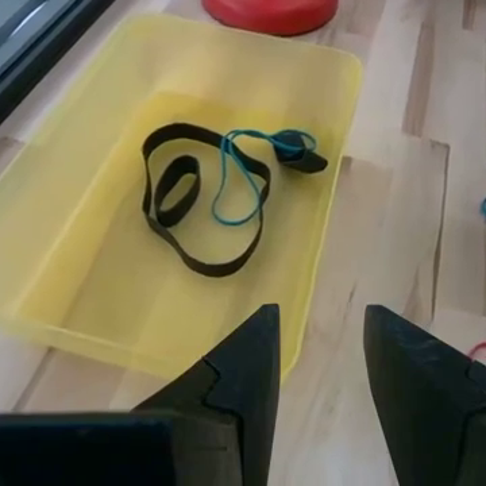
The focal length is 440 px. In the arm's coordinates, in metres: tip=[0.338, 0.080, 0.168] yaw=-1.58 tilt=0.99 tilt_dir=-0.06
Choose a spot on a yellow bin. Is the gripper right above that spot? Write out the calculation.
Yellow bin: pixel (57, 265)
Spot straight below the gripper: (282, 458)
Gap right in the picture ≈ -0.151 m
Gap up in the picture ≈ 0.113 m
Picture right, in the arm's axes = (cos(yaw), sin(yaw)) = (cos(-1.58), sin(-1.58)) = (-0.009, -1.000)
Picture up, in the arm's axes = (-sin(yaw), cos(yaw)) = (1.000, -0.009)
Move = gap right * picture right + gap up * picture up = -0.151 * (-0.009, -1.000) + 0.113 * (1.000, -0.009) = (0.114, 0.150) m
New position = tip + move = (0.338, 0.080) + (0.114, 0.150) = (0.452, 0.230) m
Distance to move = sqrt(0.114^2 + 0.150^2) = 0.188 m
Lined up (within 0.02 m)? 0.188 >= 0.02, so no
